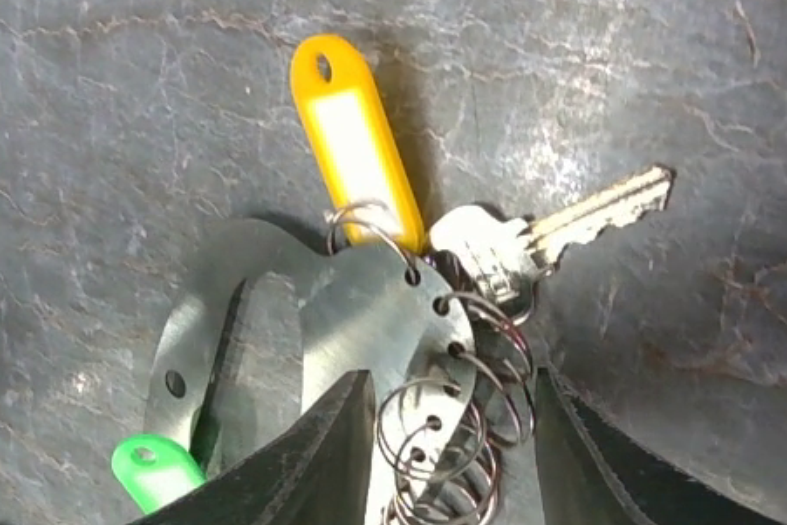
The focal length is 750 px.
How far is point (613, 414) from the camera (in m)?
0.147
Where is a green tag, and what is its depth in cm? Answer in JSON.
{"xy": [154, 468], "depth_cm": 19.7}
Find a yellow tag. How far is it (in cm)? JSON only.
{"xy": [334, 93], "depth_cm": 14.2}
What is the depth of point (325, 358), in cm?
16.7
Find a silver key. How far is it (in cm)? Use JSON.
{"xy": [510, 250], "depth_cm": 14.5}
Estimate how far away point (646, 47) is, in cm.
12.4
